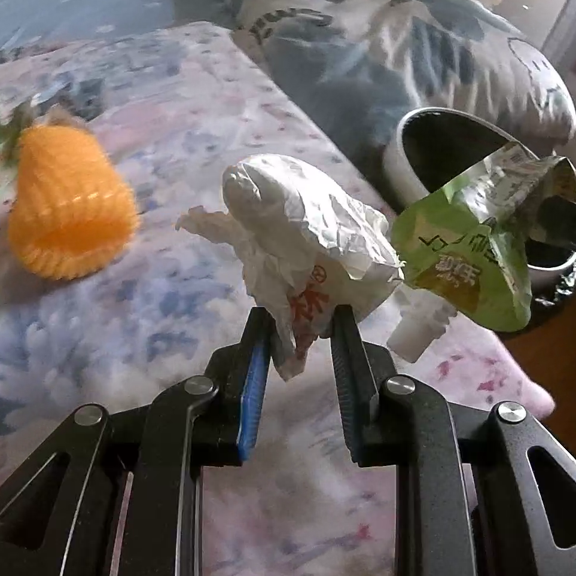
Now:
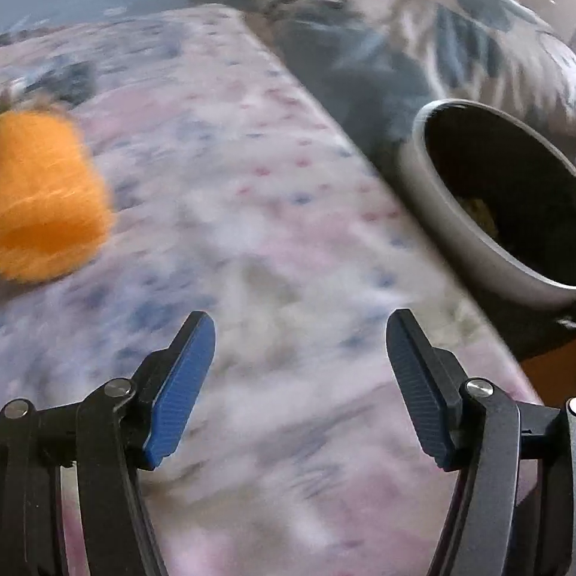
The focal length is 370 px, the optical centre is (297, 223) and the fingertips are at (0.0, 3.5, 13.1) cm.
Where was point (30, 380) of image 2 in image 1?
[65, 369]
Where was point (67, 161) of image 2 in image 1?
[95, 169]
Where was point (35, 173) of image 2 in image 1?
[71, 179]
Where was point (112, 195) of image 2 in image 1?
[135, 199]
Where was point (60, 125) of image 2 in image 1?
[83, 137]
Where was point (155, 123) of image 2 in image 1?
[165, 135]
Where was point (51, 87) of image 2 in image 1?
[66, 103]
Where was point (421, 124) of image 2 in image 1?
[401, 131]
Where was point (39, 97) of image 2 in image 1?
[57, 112]
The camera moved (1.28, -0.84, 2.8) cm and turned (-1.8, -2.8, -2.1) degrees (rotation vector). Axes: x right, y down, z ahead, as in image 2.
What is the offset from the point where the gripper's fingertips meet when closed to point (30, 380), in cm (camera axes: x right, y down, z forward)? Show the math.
Same point in image 1: (65, 369)
Lens distortion: too large to triangulate
Depth by eye: about 12.1 cm
Right of the camera: about -11.8 cm
Down from the camera: about 6.9 cm
From the fingertips = (right, down, depth) - fingertips = (-11.8, 6.9, 12.1) - (0.0, 3.5, 13.1) = (-11.8, 3.4, -1.0) cm
Between the fingers? no
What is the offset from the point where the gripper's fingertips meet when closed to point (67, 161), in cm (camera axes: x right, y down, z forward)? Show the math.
Same point in image 1: (95, 169)
Lens distortion: too large to triangulate
Depth by eye: about 14.0 cm
Right of the camera: about -10.2 cm
Down from the camera: about -2.8 cm
From the fingertips = (right, down, depth) - fingertips = (-10.2, -2.8, 14.0) - (0.0, 3.5, 13.1) = (-10.2, -6.3, 0.9) cm
Between the fingers? no
